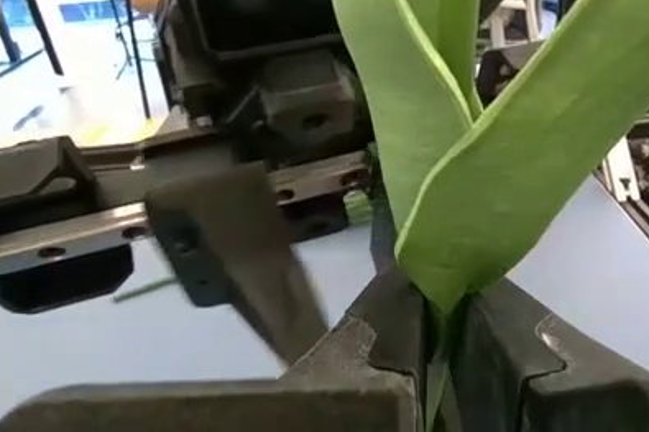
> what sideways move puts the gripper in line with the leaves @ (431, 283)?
0.1 in left
